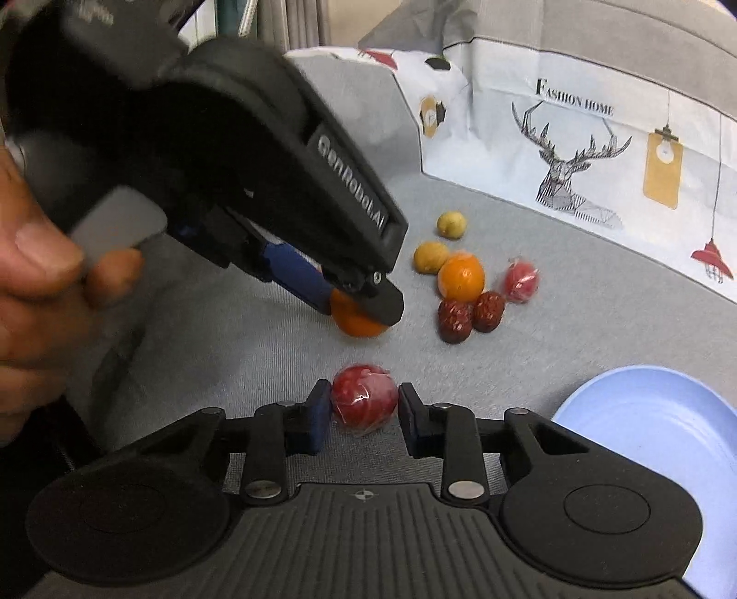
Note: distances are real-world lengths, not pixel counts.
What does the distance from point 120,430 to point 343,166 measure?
0.646 ft

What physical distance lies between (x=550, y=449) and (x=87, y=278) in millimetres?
132

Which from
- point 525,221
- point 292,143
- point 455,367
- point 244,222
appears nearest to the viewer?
point 292,143

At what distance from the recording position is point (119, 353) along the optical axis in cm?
20.6

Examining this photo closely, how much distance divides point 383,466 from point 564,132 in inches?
19.79

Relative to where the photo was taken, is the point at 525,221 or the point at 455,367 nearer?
the point at 455,367

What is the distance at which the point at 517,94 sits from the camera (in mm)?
414

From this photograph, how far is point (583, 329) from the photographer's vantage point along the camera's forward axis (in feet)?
0.723

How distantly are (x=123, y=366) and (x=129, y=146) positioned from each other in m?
0.188

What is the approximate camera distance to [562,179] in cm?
39.5

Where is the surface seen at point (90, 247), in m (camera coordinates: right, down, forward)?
(-0.076, -0.017, 0.073)

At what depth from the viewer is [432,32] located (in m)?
0.512

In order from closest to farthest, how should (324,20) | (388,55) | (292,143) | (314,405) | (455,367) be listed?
(292,143) → (314,405) → (455,367) → (388,55) → (324,20)

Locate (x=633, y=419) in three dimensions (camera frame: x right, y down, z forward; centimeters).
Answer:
(15.9, 6.5, 15.1)

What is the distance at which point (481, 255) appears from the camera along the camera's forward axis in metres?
0.295

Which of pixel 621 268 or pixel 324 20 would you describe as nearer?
pixel 621 268

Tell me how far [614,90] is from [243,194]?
1.794ft

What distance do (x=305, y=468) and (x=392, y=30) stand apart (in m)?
0.759

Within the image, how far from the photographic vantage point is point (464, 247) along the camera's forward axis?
11.91 inches

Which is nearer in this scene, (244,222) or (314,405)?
(314,405)

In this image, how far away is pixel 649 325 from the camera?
0.716 feet

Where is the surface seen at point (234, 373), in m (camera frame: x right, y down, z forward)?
(-0.080, 0.040, 0.201)

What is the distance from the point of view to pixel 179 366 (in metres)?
0.204
